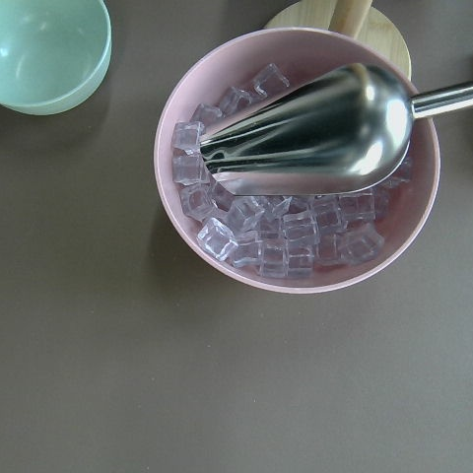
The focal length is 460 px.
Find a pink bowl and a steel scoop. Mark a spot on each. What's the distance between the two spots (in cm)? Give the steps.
Pink bowl: at (305, 53), depth ≈ 35.6 cm
Steel scoop: at (334, 137), depth ≈ 30.8 cm
Difference across the image ≈ 7.6 cm
Depth difference = 35.6 − 30.8 = 4.8 cm
Total distance = √(difference across the image² + depth difference²) = √(7.6² + 4.8²) = 9.0 cm
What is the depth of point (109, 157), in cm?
42.7
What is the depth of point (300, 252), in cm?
34.6
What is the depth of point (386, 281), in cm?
39.1
